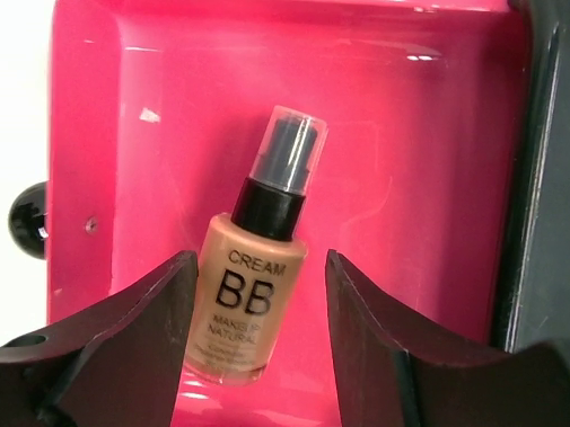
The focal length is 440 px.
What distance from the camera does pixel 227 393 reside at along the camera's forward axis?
7.37 inches

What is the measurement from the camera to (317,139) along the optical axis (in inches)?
5.85

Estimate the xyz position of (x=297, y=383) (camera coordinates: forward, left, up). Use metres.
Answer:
(0.184, -0.005, -0.071)

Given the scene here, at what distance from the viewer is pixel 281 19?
0.149 metres

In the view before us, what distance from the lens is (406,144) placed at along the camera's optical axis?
6.43 inches

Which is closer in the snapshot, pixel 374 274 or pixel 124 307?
pixel 124 307

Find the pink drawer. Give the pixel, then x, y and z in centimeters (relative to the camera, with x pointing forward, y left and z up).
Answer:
(414, 216), at (16.7, -4.9, -0.1)

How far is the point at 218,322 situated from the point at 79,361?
0.274 feet

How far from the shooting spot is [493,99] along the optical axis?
0.150 m

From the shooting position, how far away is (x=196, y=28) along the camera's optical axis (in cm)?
15.8

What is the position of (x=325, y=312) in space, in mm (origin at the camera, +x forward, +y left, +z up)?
(179, -16, -40)

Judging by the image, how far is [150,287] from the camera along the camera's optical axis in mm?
106

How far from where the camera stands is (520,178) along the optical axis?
0.118m

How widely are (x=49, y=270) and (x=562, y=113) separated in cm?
15.8

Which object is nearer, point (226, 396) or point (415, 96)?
point (415, 96)

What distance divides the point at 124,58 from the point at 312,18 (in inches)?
2.83

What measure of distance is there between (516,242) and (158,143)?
128 millimetres

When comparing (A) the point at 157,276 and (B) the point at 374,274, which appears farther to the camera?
(B) the point at 374,274

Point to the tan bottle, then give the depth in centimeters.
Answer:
(253, 301), 14.4 centimeters
